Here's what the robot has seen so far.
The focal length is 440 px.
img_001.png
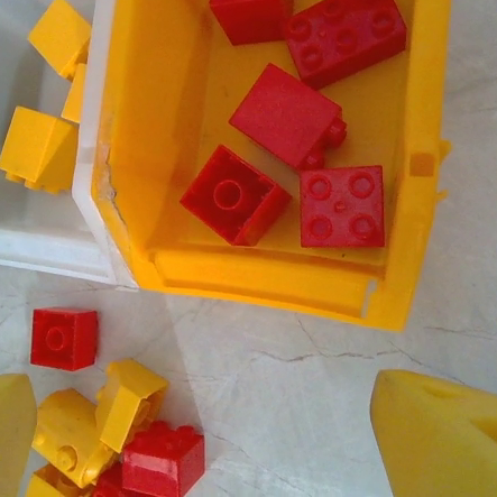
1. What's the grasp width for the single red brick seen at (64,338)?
3.8cm, roughly.
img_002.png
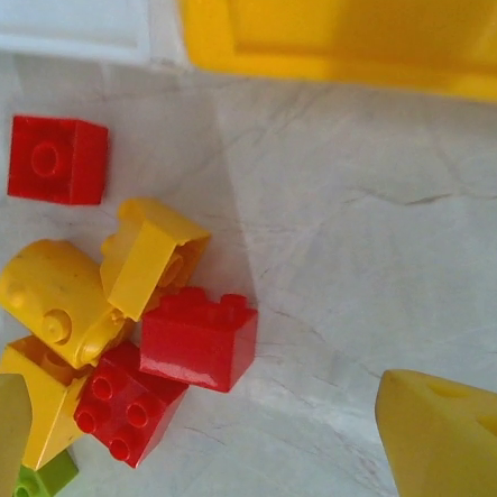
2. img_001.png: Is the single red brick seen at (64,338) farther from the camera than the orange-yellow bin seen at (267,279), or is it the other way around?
Farther: the single red brick
